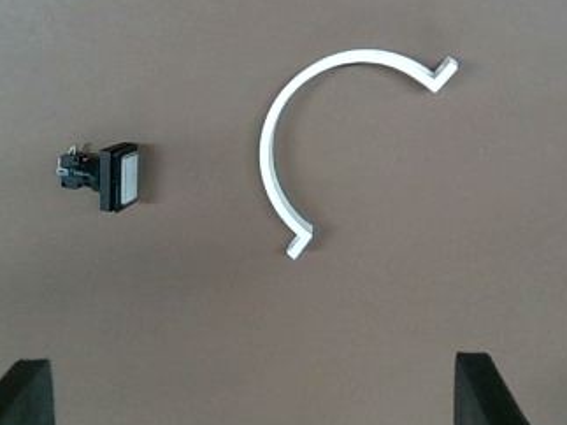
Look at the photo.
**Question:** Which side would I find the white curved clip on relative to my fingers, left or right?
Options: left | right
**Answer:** right

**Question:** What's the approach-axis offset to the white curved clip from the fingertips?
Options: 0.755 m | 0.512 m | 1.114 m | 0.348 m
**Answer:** 0.348 m

